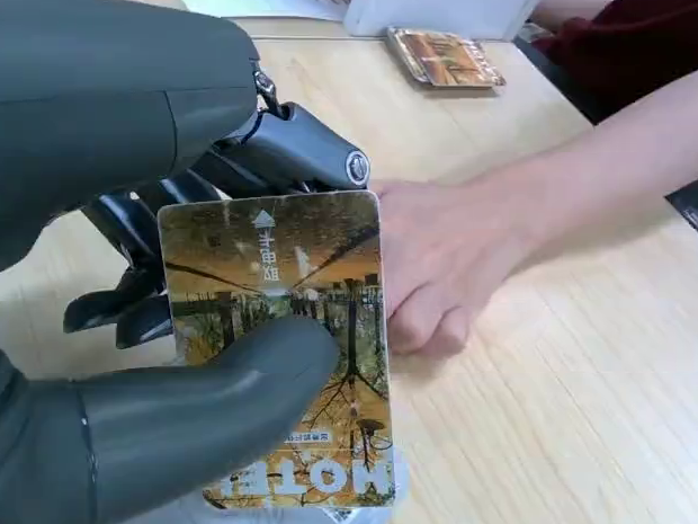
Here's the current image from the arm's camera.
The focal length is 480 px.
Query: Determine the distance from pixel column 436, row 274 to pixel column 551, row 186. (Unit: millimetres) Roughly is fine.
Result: 87 mm
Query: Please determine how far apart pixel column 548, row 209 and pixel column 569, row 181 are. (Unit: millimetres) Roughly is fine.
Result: 21 mm
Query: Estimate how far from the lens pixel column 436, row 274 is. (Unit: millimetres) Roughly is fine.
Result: 213 mm
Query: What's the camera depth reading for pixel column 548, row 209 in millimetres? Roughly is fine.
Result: 248 mm
